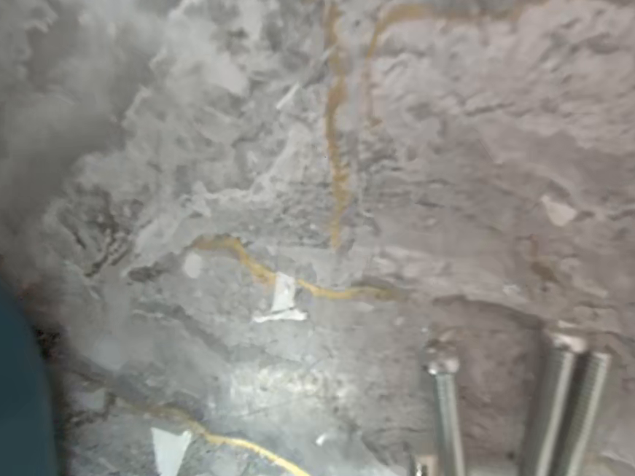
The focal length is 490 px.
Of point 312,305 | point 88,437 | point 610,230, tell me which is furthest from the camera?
point 88,437

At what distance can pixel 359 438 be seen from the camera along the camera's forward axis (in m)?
0.110

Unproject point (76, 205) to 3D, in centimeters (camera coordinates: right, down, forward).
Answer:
(-4.8, -0.5, 11.7)

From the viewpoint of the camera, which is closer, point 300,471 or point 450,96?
point 450,96

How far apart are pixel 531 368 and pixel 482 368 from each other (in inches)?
0.41

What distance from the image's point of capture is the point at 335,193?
0.332ft

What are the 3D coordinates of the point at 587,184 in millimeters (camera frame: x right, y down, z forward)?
(51, -10, 87)

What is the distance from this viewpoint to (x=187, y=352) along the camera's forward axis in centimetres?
11.7

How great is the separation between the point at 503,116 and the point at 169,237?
0.072 meters

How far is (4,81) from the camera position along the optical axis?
0.116m

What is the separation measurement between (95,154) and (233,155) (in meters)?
0.029

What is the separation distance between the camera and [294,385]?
112mm

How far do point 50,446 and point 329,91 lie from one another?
94 mm

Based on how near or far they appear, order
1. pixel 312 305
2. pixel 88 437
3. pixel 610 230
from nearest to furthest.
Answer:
pixel 610 230, pixel 312 305, pixel 88 437

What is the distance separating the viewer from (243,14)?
10.0 centimetres

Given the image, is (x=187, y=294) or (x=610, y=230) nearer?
(x=610, y=230)

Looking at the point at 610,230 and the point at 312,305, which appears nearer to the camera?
the point at 610,230

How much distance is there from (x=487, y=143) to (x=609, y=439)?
66 millimetres

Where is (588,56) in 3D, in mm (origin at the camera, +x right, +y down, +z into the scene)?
(49, -31, 83)

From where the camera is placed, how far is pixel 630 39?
0.264 feet

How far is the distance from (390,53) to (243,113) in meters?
0.030

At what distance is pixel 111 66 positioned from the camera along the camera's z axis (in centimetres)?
10.9

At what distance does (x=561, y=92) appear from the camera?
8.5cm
